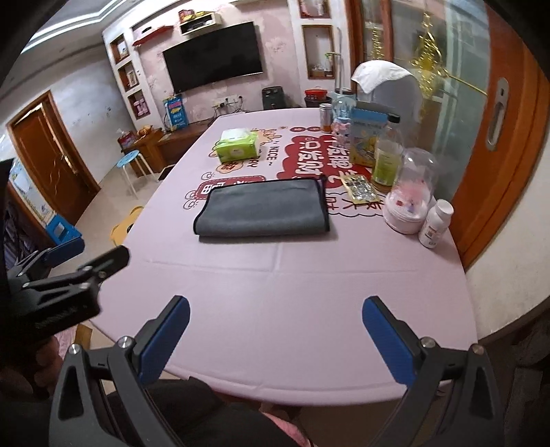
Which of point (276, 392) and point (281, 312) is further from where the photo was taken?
point (281, 312)

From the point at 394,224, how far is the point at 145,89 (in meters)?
2.98

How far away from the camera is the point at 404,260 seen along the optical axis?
362 mm

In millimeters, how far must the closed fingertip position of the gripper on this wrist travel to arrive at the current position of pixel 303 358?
222

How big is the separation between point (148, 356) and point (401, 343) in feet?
0.34

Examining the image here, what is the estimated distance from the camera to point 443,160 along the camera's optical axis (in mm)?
589

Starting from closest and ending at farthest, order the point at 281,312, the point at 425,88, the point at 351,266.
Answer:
the point at 281,312
the point at 351,266
the point at 425,88

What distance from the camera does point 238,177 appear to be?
0.61 meters

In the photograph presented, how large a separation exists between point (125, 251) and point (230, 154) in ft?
1.91

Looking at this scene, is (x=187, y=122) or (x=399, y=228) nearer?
(x=399, y=228)

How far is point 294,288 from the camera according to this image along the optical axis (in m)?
0.36

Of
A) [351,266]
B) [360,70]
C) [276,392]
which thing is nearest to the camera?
[276,392]

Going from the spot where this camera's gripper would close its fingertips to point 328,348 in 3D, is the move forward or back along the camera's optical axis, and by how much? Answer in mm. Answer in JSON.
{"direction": "forward", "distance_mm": 161}

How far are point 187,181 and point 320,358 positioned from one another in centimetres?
63.9

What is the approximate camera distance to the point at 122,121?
8.978 ft

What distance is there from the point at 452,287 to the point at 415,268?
9.9 cm

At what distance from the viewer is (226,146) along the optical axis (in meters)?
0.63

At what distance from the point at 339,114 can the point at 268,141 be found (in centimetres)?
28.7

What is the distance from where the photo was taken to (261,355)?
29.6cm

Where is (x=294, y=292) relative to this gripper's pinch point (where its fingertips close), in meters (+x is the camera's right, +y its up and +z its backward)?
(0.031, -0.062, -0.231)

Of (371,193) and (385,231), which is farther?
(371,193)

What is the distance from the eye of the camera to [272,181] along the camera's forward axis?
55.4 cm

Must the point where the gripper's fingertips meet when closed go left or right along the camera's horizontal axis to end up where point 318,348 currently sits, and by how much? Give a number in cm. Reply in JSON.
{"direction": "right", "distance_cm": 6.5}

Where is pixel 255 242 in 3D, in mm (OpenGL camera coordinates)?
(-42, -13, -442)

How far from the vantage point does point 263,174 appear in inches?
23.57

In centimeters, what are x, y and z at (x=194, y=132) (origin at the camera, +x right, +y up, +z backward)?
(-92.0, 116.4, -202.7)

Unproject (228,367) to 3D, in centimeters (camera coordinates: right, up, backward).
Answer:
(-7.7, -21.2, -28.8)
